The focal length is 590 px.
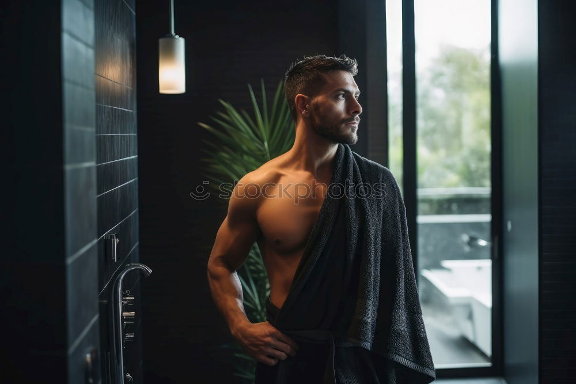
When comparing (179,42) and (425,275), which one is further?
(425,275)

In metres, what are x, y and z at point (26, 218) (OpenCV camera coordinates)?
(-0.44, 0.05, 1.00)

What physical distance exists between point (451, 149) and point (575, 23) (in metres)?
0.88

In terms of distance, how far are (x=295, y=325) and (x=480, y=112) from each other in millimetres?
2184

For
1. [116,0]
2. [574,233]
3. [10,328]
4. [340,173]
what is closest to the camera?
[10,328]

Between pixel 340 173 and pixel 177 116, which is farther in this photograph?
pixel 177 116

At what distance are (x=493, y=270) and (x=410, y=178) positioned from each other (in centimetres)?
72

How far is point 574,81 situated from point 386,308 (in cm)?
184

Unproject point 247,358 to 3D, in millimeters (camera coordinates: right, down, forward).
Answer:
(-198, 810, 2867)

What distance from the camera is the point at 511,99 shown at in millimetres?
3121

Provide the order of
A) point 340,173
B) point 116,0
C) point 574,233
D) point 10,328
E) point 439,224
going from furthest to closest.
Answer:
1. point 439,224
2. point 574,233
3. point 116,0
4. point 340,173
5. point 10,328

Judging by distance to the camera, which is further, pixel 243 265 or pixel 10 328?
pixel 243 265

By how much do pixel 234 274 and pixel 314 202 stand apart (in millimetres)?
330

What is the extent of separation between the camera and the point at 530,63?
289 cm

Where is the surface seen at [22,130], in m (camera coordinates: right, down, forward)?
(-0.45, -0.10, 1.00)

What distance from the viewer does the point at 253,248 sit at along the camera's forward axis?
2814 mm

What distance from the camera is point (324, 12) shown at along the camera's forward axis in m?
3.07

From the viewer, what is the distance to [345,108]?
5.21 feet

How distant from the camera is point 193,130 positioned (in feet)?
10.1

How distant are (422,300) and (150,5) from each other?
221cm

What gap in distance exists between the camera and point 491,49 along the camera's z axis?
3.26 m

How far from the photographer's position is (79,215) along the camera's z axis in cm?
106

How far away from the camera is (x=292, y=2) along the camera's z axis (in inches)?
121
